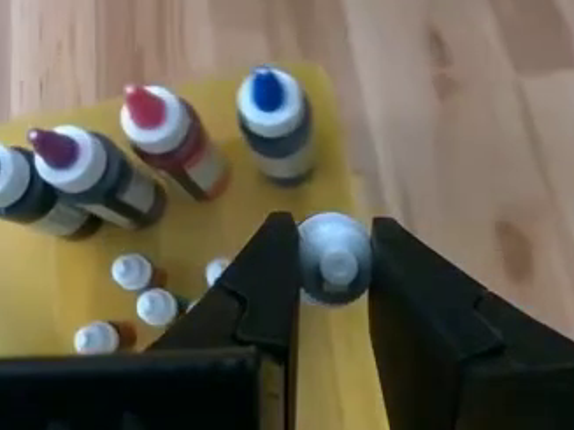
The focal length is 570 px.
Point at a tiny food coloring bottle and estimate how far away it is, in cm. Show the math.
Location: (83, 164)
Endpoints: (72, 201), (117, 147)
Span in pixels = √((117 - 72)² + (201 - 147)²) = 70 px
Physical span ≈ 3.1 cm
Depth = focal length × physical span / span in pixels = 570 × 3.1 / 70 = 25.2 cm
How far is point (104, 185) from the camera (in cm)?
25.8
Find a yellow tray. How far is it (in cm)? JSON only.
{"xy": [43, 290], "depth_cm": 32.3}
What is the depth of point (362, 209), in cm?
32.4
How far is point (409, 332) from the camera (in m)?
0.077
